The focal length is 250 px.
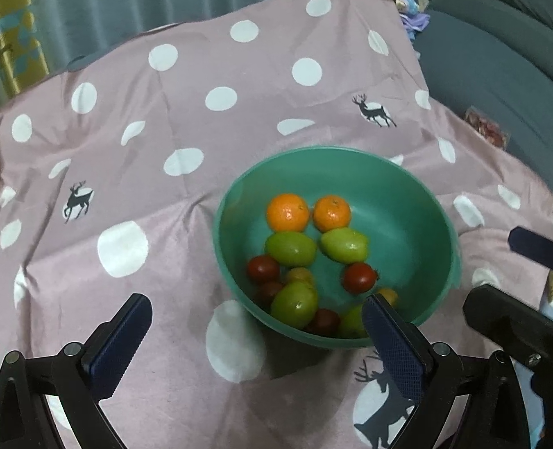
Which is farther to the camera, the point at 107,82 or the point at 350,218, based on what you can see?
the point at 107,82

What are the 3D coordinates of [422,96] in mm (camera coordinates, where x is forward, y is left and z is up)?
(492, -369, 312)

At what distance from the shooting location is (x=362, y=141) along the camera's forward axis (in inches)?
15.70

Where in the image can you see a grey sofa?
(506, 65)

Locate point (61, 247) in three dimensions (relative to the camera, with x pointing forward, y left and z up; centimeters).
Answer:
(24.8, 28.8, -3.3)

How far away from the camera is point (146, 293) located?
0.777ft

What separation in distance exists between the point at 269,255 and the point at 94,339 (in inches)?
7.40

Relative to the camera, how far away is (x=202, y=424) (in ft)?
0.507

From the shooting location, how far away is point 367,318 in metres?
0.106

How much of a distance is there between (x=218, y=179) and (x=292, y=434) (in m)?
0.315

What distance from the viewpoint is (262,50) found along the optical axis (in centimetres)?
47.6

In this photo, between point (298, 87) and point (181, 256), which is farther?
point (298, 87)

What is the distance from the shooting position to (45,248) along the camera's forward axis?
25.0 cm

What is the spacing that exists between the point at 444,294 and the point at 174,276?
0.817 feet

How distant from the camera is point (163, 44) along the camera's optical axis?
422 mm

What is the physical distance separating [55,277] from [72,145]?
36.8cm

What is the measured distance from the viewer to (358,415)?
157mm

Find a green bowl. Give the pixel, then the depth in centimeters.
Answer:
[219, 225], 19.7 centimeters

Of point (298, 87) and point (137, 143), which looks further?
point (298, 87)

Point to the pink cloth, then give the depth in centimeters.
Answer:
(178, 208), 27.4 centimeters
